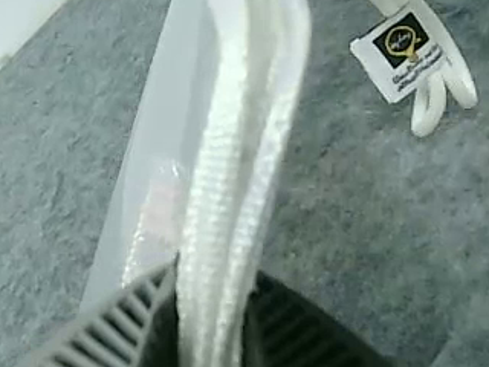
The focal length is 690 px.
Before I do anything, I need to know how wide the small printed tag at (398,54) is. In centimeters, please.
2.6 cm
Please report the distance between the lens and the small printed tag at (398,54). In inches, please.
10.1 in
